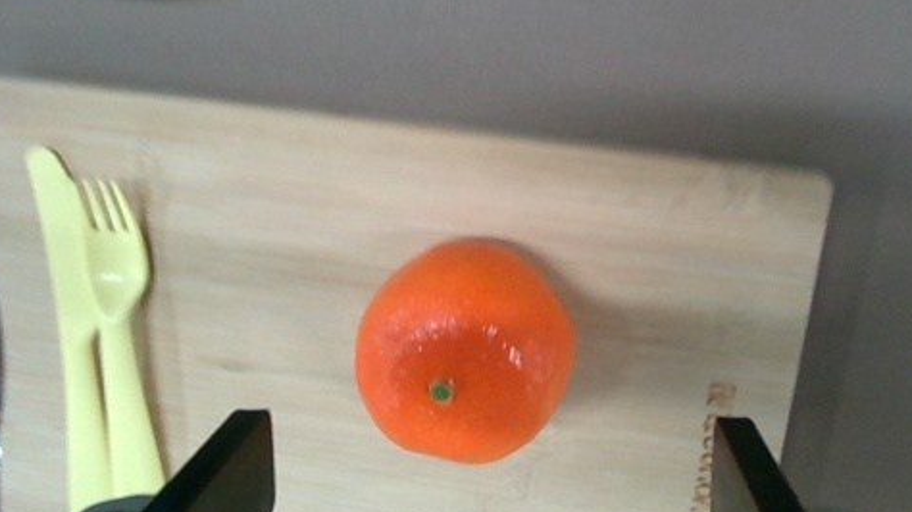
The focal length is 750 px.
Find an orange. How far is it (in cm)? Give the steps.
Position in the image: (464, 345)
Edge pixels: (385, 433), (541, 277)
Size in pixels = √((541 - 385)² + (433 - 277)²) = 221 px
True size ≈ 7.4 cm
Distance from the camera = focal length × true size / size in pixels = 750 × 7.4 / 221 = 25.1 cm
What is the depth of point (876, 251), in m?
0.287
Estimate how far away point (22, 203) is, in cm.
29.9
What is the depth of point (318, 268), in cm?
29.3
